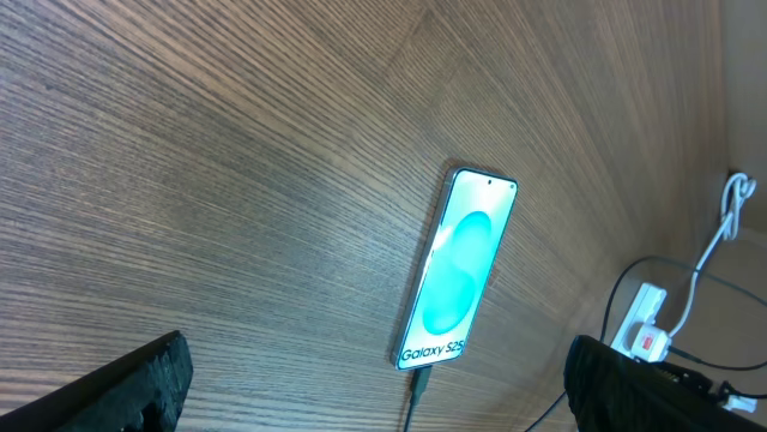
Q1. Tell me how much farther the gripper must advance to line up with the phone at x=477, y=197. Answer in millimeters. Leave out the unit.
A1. 166

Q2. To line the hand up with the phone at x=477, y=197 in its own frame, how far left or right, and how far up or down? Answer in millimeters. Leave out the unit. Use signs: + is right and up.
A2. +62, -29

